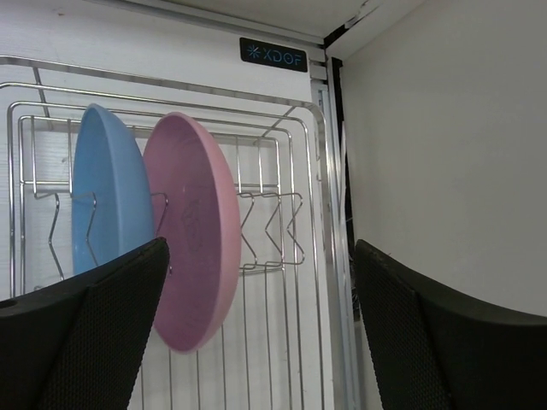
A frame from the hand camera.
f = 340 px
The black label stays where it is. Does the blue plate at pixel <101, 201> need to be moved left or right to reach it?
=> right
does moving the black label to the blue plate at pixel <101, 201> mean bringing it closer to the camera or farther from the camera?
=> closer
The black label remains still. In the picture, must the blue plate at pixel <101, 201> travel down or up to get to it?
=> up
